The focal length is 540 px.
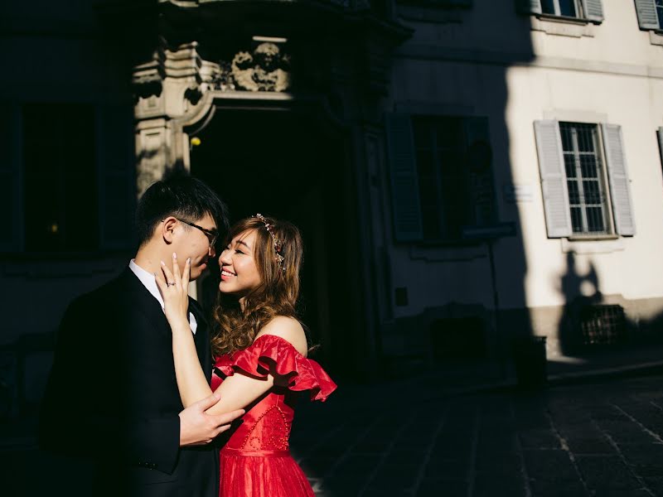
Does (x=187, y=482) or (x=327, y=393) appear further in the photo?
(x=327, y=393)

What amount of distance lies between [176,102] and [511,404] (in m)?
6.61

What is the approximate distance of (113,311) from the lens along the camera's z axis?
4.99 feet

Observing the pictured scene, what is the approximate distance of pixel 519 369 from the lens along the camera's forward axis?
7.53 m

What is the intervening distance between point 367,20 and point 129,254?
5.51m

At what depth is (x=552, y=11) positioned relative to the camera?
454 inches

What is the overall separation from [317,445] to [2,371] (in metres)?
5.30

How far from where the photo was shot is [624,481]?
3.62 meters

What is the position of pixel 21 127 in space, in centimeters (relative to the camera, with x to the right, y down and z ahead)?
(-482, -189, 821)

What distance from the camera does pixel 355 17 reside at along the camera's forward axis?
907 cm

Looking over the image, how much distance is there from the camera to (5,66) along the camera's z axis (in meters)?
8.24

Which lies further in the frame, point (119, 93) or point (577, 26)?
point (577, 26)

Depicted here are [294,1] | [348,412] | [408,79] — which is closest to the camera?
[348,412]

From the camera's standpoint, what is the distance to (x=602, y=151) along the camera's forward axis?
11.4 meters

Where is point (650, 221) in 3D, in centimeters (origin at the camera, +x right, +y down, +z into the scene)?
(678, -57, 1157)

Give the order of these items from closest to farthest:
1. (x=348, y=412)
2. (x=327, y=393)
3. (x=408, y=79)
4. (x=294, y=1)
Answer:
1. (x=327, y=393)
2. (x=348, y=412)
3. (x=294, y=1)
4. (x=408, y=79)

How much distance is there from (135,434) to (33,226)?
26.1 ft

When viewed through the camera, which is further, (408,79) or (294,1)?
(408,79)

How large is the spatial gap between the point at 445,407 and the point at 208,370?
5.39 meters

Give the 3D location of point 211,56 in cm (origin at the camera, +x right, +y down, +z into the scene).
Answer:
(-200, -321, 890)

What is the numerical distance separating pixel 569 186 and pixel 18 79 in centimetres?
1029

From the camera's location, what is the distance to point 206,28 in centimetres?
866

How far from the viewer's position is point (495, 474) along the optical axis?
3936 millimetres
